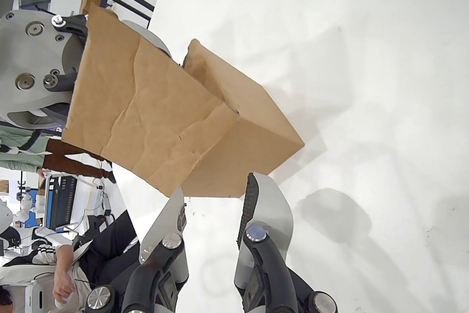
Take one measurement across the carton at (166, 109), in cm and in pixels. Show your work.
Actual size ≈ 14.3 cm
Edge pixels: (81, 64), (275, 168)
Apparent size = √((275 − 81)² + (168 − 64)²) = 220 px
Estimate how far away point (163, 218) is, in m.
0.103
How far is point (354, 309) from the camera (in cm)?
12.3
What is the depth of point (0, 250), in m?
2.158
